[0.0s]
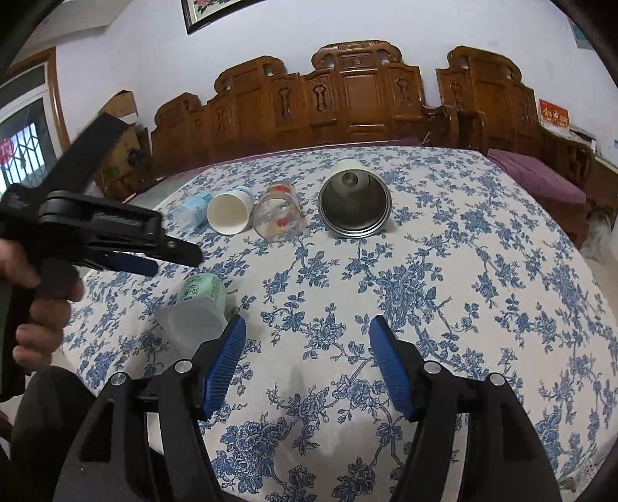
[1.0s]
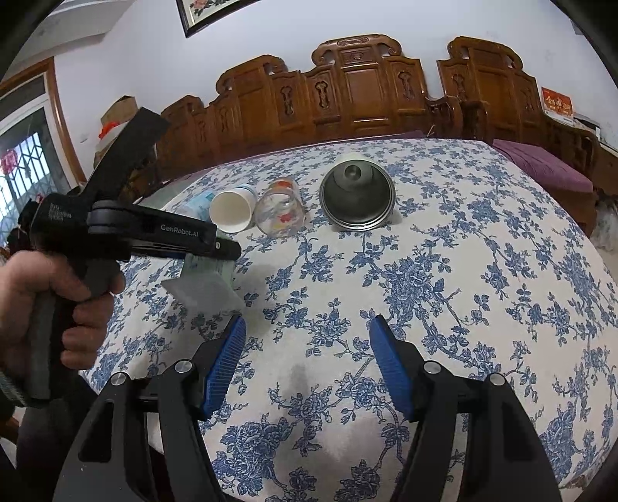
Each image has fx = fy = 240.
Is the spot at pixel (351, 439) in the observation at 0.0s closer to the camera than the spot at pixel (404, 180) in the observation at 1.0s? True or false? true
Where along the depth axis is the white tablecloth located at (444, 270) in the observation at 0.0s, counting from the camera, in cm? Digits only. 23.0
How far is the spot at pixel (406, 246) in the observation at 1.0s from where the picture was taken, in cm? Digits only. 25.0
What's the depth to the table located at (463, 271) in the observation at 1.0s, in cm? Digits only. 20.2
